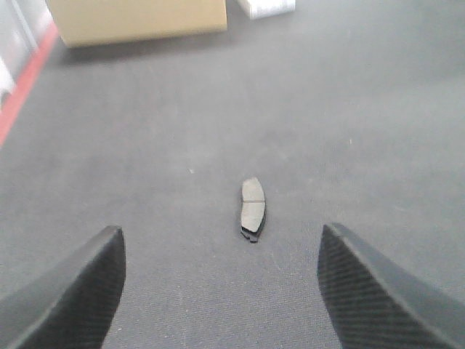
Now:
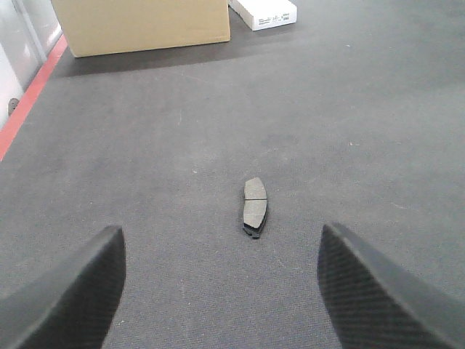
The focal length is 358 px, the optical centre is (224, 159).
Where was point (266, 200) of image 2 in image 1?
[264, 202]
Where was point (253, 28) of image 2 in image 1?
[252, 17]
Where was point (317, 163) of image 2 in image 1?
[316, 161]
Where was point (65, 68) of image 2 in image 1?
[56, 59]
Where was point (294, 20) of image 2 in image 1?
[293, 9]
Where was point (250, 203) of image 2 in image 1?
[248, 205]
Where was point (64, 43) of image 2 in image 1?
[54, 31]
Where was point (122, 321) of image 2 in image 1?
[119, 329]
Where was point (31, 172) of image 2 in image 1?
[24, 171]
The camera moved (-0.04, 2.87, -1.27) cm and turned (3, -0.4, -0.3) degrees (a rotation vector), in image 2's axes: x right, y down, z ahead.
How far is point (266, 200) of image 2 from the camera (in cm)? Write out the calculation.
In image 1: (264, 202)
Lens distortion: small
With the camera's turn undone = (264, 202) rotated by (-3, 0.4, 0.3) degrees = (267, 221)
Disparity in y = 221 - 200 = 21 px
Pixels from centre = 221 - 159 = 62 px
Depth = (focal length · move down - pixels from centre · move ahead) / disparity = (358 · 2.87 - 62 · (-1.27)) / 21 = (1027.46 - (-78.74)) / 21 = 1106.2 / 21 = 52.7 cm
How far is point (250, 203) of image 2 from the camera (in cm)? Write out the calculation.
In image 1: (248, 205)
Lens distortion: small
With the camera's turn undone = (248, 205) rotated by (-3, 0.4, 0.3) degrees = (250, 224)
Disparity in y = 224 - 203 = 21 px
Pixels from centre = 224 - 159 = 65 px
Depth = (focal length · move down - pixels from centre · move ahead) / disparity = (358 · 2.87 - 65 · (-1.27)) / 21 = (1027.46 - (-82.55)) / 21 = 1110.01 / 21 = 52.9 cm
